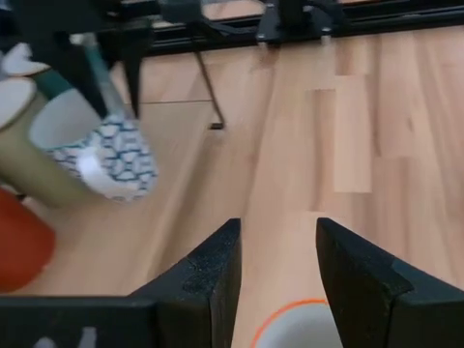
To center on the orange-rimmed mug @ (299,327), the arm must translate right.
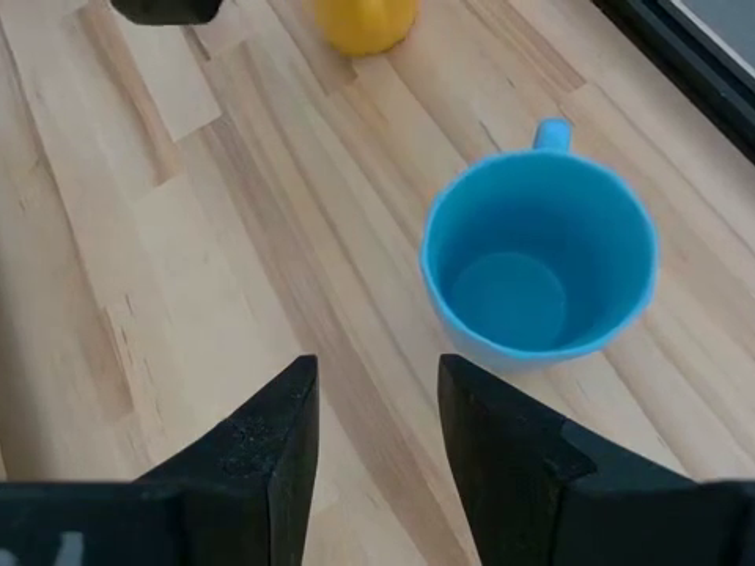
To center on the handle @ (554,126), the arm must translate right.
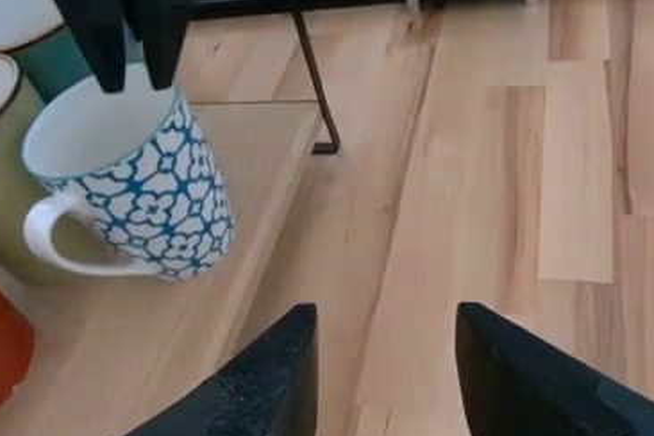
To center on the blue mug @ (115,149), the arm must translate left.
